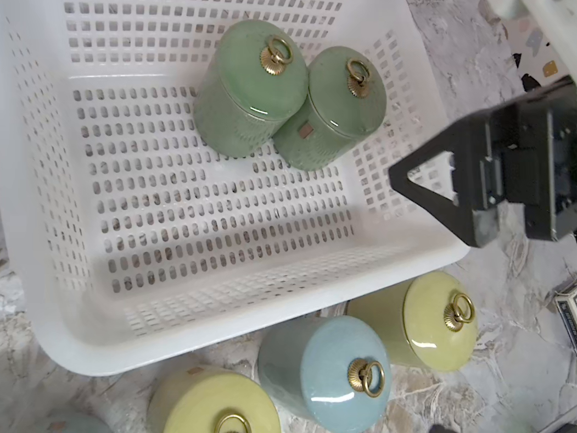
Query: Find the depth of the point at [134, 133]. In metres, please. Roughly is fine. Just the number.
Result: 0.32
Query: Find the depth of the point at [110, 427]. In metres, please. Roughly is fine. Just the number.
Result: 0.26
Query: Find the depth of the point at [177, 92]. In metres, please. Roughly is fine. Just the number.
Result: 0.35
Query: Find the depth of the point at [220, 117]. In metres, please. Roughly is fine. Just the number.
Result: 0.30
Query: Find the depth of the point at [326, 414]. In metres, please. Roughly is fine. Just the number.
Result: 0.25
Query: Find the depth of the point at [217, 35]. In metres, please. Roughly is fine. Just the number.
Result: 0.34
